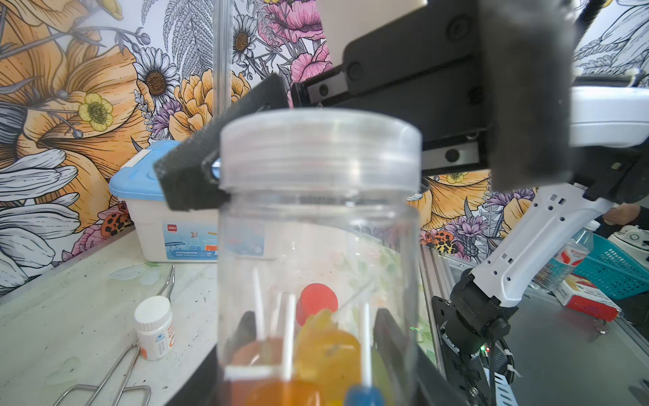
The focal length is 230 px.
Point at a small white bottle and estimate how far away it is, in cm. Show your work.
Pixel: (154, 320)
Endpoints: (150, 297), (158, 358)
Apparent span = sqrt((158 - 150)^2 + (358 - 297)^2) = 62 px
True span: about 9.1 cm
Distance = focal length * true span / apparent span = 230 * 9.1 / 62 = 33.8 cm
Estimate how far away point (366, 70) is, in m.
0.10
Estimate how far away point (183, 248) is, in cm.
47.5
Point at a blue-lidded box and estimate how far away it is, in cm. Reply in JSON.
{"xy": [179, 235], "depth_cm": 45.7}
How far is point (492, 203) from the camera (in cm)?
64.4
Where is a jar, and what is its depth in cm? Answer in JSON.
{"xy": [318, 286], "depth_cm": 5.7}
